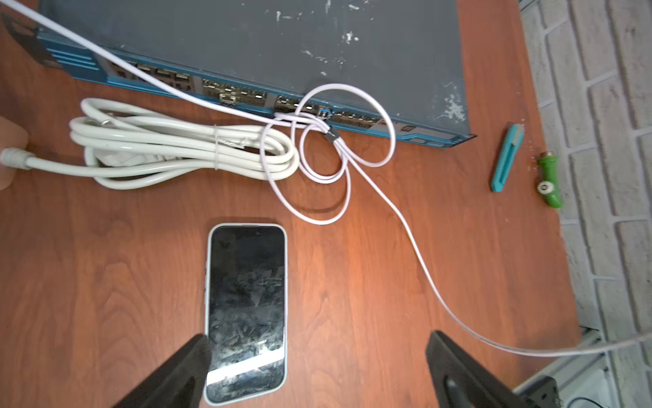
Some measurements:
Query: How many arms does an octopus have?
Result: An octopus has eight arms.
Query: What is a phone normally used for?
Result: It is normally used for calling, messaging and going online.
Query: Estimate depth: the phone @ (247, 310). [inches] No need to be exact.
Result: Close to 9 inches.
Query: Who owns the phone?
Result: I can't tell from the photo who owns the phone.
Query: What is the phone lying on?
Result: The phone is lying on a brown wooden surface.
